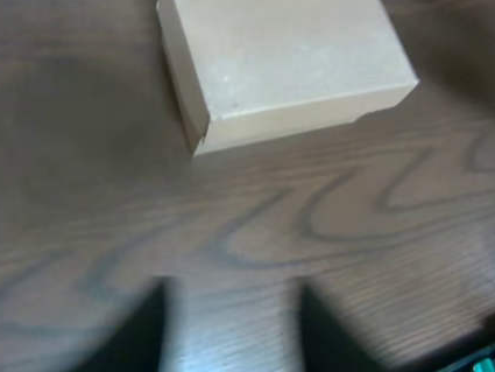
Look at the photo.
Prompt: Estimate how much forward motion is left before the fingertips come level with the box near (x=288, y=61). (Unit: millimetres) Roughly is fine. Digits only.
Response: 240

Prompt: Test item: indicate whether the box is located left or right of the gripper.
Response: right

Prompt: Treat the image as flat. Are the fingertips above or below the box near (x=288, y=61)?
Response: below

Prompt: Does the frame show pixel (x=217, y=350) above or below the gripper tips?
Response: below

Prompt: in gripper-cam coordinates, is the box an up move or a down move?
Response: up

